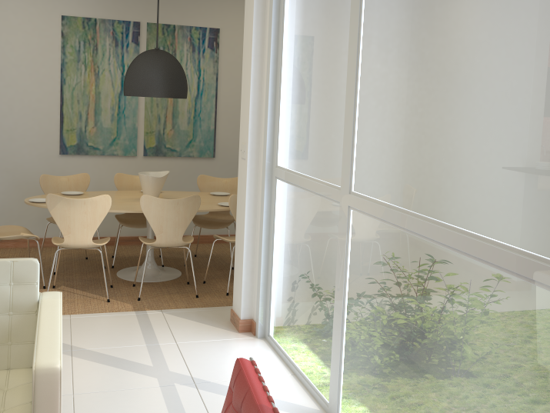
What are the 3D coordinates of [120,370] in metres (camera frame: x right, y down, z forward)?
(-0.97, 1.02, 4.36)

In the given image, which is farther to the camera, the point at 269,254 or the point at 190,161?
the point at 190,161

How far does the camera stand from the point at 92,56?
7454 millimetres

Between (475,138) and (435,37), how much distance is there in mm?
515

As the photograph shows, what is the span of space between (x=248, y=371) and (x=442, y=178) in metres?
1.07

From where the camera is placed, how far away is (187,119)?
7871 millimetres

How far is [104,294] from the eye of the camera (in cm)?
596

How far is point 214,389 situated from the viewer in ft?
13.5

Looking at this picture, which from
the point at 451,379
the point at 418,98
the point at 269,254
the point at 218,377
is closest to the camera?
the point at 451,379

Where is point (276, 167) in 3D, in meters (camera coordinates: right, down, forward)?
(0.01, -0.28, 4.78)

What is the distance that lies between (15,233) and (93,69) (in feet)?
7.24

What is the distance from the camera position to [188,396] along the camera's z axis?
4.02 m

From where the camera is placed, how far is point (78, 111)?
7.50 meters

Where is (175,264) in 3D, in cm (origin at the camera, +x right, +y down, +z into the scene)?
(-103, 60, 710)

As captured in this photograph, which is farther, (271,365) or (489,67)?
(271,365)

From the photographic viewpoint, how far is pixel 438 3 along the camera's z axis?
2699 mm

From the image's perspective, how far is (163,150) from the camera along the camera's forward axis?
785 centimetres

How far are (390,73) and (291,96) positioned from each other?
1422 mm

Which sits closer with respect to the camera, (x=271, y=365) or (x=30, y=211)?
(x=271, y=365)

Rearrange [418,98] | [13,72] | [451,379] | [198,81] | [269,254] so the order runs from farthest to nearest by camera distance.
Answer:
[198,81], [13,72], [269,254], [418,98], [451,379]

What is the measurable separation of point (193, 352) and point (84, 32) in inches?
166

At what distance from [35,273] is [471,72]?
2171mm

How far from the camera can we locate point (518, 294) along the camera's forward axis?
225 cm
